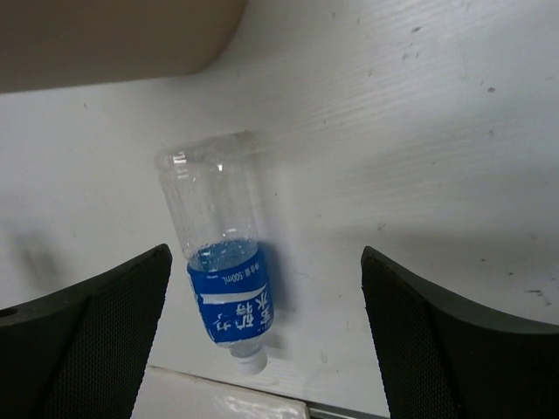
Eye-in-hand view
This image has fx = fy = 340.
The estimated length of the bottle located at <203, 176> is 21.5 cm.
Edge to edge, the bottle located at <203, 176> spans 6.2 cm.
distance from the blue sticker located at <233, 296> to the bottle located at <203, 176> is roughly 11.4 cm
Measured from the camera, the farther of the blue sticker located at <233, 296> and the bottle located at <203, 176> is the bottle.
